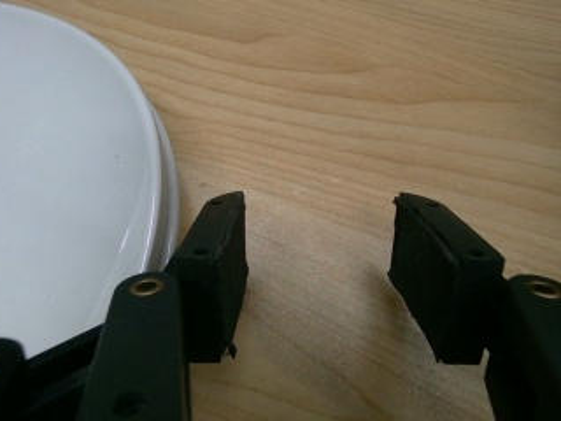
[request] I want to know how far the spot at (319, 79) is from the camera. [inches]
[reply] Close to 6.4 inches.
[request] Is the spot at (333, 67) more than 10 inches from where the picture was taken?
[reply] no
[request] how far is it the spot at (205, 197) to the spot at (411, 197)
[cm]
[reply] The distance is about 6.8 centimeters.
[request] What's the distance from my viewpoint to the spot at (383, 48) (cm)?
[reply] The spot at (383, 48) sits about 17.3 centimeters away.
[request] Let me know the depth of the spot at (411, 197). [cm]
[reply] I'd say 9.3 centimeters.
